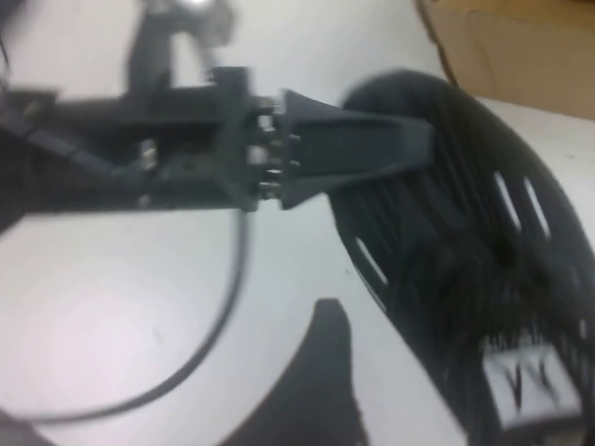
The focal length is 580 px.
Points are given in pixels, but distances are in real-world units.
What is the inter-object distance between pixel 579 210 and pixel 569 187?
19 mm

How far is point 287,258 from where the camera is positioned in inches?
20.36

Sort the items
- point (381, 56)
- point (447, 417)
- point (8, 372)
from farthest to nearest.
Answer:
point (8, 372) → point (381, 56) → point (447, 417)

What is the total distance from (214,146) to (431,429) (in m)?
0.27

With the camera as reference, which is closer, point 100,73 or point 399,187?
point 399,187

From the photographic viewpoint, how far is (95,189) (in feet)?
0.93

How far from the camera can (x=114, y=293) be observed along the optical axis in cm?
60.3

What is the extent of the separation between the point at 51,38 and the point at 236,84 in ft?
1.97

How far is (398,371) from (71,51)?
0.58m

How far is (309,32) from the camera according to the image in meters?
0.57

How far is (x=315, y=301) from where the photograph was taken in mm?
493

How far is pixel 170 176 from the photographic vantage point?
0.28m

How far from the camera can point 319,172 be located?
10.77 inches

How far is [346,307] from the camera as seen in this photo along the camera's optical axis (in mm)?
478

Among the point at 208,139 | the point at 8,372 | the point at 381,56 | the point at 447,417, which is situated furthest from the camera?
the point at 8,372

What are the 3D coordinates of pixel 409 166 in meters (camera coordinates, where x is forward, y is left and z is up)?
(0.279, -0.053, 0.027)

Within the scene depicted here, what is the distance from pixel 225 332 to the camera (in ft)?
1.73

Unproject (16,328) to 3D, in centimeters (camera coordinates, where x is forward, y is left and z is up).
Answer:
(66.0, 31.6, -11.9)

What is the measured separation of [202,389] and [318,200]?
0.20m

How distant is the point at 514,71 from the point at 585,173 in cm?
9.1

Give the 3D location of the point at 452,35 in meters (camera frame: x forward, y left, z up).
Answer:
(0.391, -0.102, 0.124)

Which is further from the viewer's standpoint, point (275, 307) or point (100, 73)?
point (100, 73)

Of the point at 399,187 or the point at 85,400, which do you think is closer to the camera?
the point at 399,187
